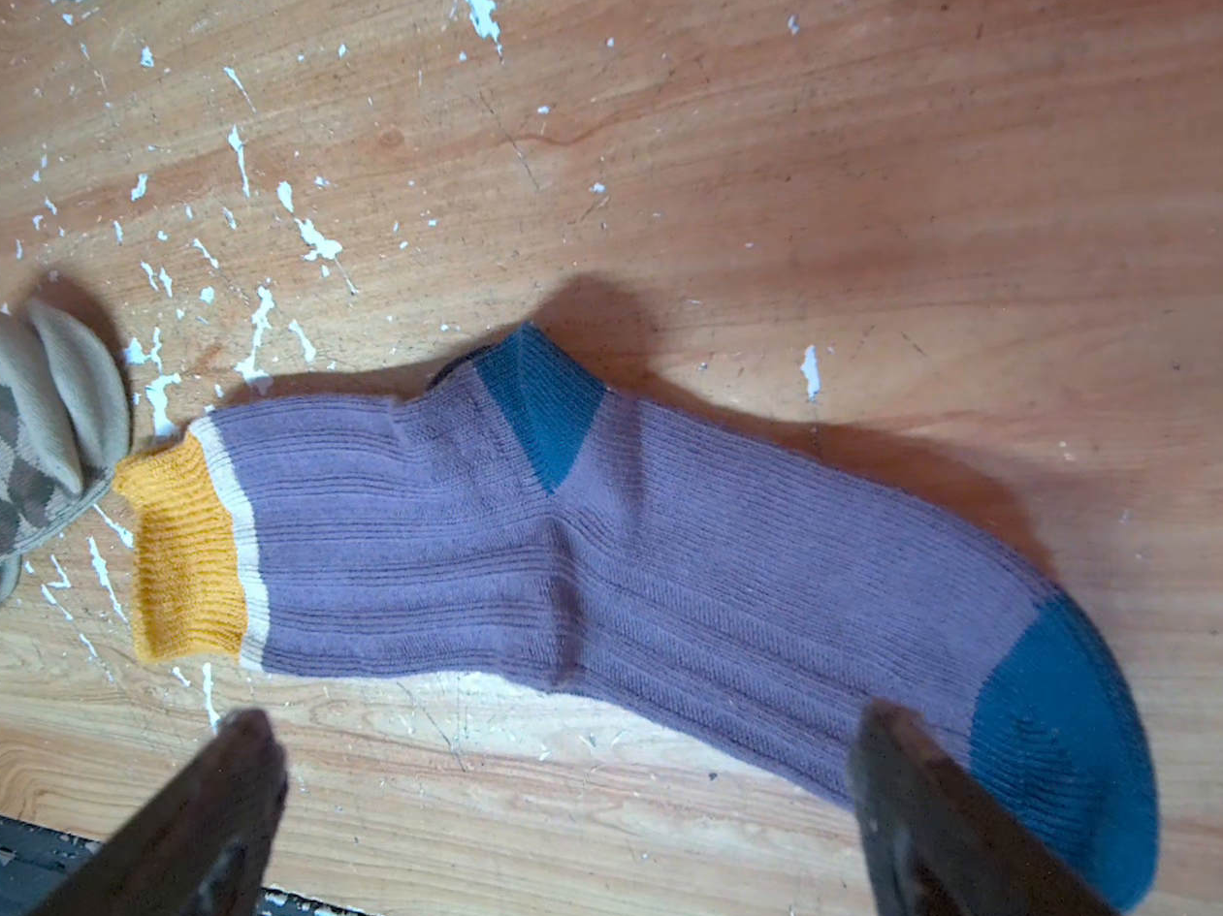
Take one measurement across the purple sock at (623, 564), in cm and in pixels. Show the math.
Real span ~ 27.8 cm
Edges: (169, 449), (1127, 693)
Span in the image = sqrt((1127 - 169)**2 + (693 - 449)**2) = 989 px
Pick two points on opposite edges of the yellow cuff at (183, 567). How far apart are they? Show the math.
Real span ~ 7.6 cm
Edges: (168, 449), (194, 653)
Span in the image = sqrt((194 - 168)**2 + (653 - 449)**2) = 206 px
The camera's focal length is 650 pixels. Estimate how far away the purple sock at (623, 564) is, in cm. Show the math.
Distance from the camera = focal length * real span / span in the image = 650 * 27.8 / 989 = 18.3 cm
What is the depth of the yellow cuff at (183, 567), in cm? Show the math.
Distance from the camera = focal length * real span / span in the image = 650 * 7.6 / 206 = 24.0 cm
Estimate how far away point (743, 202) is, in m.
0.170
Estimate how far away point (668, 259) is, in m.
0.179
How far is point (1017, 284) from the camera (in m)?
0.150
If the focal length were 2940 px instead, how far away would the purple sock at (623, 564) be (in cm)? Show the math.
Distance from the camera = focal length * real span / span in the image = 2940 * 27.8 / 989 = 82.6 cm
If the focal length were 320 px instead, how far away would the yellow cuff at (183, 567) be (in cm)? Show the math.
Distance from the camera = focal length * real span / span in the image = 320 * 7.6 / 206 = 11.8 cm
